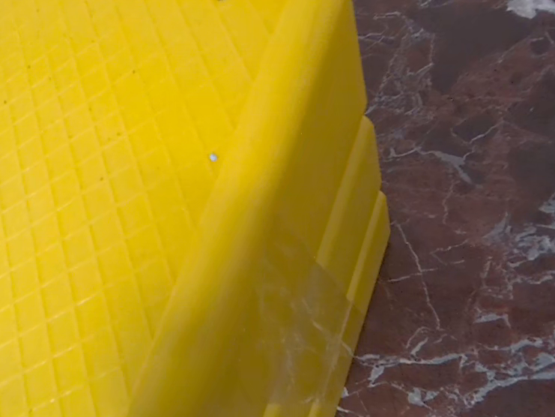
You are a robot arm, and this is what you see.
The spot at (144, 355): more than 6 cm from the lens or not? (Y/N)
Y
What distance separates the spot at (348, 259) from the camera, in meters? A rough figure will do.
About 0.23 m from the camera.
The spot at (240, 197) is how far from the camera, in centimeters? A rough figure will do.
That's 13 cm.
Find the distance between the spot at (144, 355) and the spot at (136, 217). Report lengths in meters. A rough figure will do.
Somewhere around 0.04 m.
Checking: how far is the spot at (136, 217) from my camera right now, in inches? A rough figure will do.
Maybe 5 in.
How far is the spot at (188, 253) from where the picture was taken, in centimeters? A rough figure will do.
About 13 cm from the camera.
